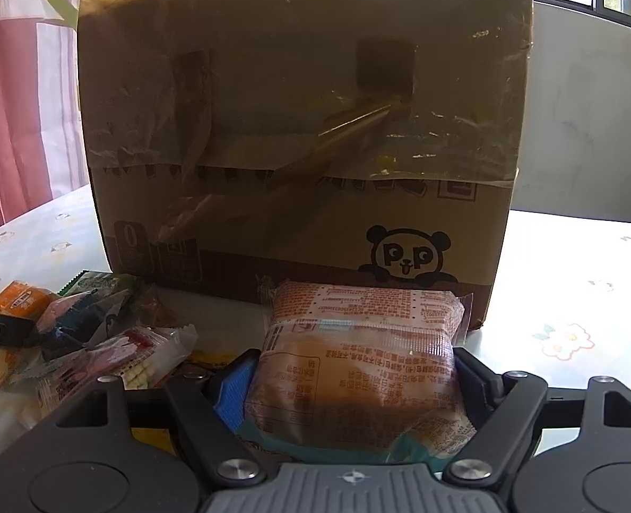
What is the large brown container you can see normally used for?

A cardboard box is normally used for packing, shipping or storing goods.

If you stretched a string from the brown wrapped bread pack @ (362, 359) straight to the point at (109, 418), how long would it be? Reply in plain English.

My estimate is 74 millimeters.

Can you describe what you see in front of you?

A packaged item in a clear wrapper with printed text sits between the dark gripper fingers, in front of a big cardboard box. More small colourful packets are piled to the left on a light, flower-patterned table covering. Behind them are a pink and white curtain and a plain pale wall.

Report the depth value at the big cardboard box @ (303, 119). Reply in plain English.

The depth is 198 millimeters.

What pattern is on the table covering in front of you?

Small flowers

